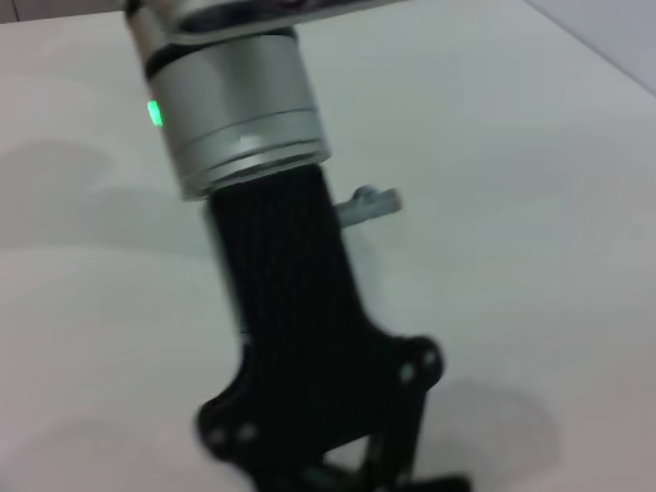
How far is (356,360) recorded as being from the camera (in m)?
0.261

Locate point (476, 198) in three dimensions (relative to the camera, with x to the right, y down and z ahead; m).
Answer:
(0.099, -0.032, 0.508)

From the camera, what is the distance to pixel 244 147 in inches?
9.97

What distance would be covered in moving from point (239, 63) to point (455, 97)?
385mm

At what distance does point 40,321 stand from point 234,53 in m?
0.225

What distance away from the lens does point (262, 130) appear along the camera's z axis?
0.835 ft

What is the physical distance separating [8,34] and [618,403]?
0.577m

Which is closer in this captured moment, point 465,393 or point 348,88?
point 465,393

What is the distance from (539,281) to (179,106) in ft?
0.875

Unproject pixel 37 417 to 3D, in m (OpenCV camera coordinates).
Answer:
(-0.137, 0.081, 0.364)

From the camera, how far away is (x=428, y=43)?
2.243 ft

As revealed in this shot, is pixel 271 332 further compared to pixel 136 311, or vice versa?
pixel 136 311

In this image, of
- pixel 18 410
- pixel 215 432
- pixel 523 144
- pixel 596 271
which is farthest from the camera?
pixel 523 144

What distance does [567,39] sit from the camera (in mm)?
693

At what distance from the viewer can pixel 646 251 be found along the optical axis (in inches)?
18.52

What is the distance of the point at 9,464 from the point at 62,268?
131 millimetres

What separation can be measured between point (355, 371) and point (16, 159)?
0.361 meters

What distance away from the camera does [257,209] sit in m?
0.259

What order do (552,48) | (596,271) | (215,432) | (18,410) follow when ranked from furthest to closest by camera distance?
(552,48) → (596,271) → (18,410) → (215,432)

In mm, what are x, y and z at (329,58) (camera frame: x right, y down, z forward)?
(1, -162, 657)

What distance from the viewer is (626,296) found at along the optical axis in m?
0.439

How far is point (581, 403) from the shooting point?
380 mm

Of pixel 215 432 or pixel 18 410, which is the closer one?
pixel 215 432
